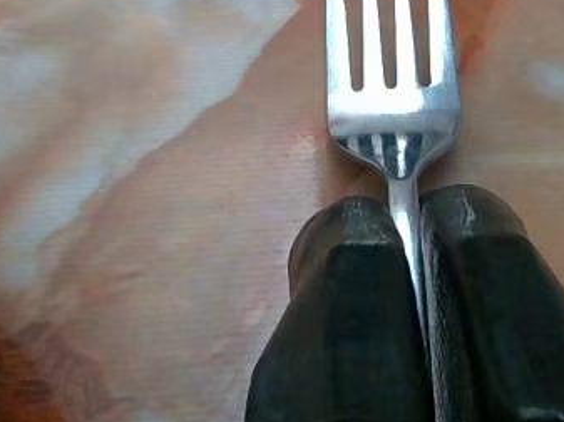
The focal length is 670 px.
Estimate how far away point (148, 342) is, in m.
0.105
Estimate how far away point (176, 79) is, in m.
0.138
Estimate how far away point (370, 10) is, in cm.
14.3
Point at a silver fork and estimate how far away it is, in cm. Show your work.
Pixel: (397, 128)
Edge pixels: (328, 116), (459, 116)
Apparent span = 459 - 328 = 131 px
Actual span ≈ 2.5 cm
Depth = focal length · actual span / apparent span = 670 · 2.5 / 131 = 12.8 cm
